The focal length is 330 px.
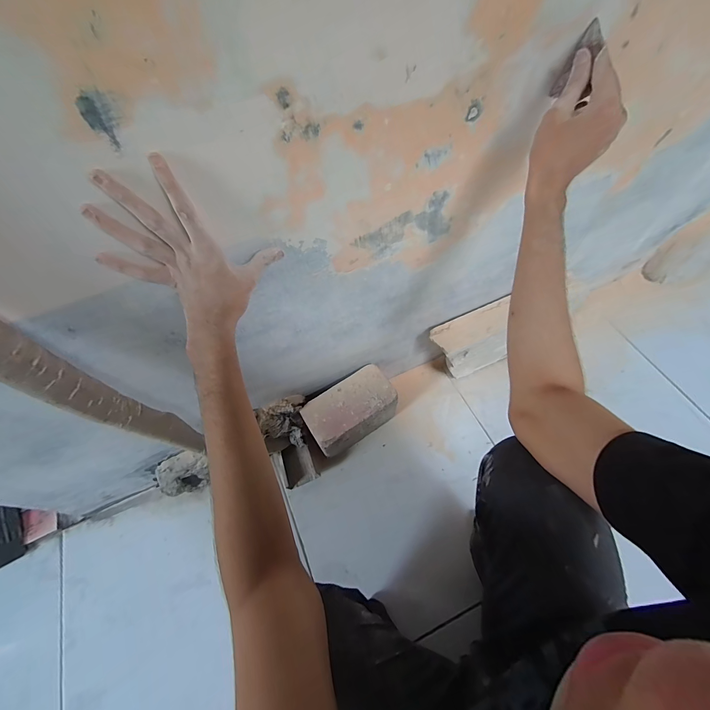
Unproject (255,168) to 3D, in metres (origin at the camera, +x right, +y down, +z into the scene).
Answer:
(-0.098, -0.185, 0.324)

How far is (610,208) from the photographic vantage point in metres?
0.627

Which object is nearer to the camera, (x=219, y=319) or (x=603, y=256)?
(x=219, y=319)

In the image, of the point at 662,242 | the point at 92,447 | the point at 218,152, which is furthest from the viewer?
the point at 662,242

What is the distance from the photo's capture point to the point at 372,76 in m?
0.304

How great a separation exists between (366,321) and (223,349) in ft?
1.037

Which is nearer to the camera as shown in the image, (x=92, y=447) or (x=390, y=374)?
(x=92, y=447)

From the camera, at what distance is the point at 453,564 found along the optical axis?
658 mm

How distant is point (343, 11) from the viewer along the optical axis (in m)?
0.262

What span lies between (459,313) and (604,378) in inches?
18.17

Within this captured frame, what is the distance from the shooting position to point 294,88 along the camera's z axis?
0.286 m

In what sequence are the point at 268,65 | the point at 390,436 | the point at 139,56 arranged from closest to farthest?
the point at 139,56
the point at 268,65
the point at 390,436

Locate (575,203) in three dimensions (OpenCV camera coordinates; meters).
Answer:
(0.409, -0.280, 0.606)

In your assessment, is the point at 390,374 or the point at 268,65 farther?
the point at 390,374

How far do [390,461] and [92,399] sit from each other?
0.573 metres

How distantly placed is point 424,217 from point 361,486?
0.579 meters

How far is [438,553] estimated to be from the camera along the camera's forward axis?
669mm

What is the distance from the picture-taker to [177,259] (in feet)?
1.132

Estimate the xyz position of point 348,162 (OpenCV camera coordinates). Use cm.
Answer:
(-0.7, -21.2, 36.0)

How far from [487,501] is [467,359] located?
424 millimetres

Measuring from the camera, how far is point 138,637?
0.635 m

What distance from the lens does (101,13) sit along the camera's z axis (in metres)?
0.212

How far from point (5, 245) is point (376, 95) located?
38.4 centimetres
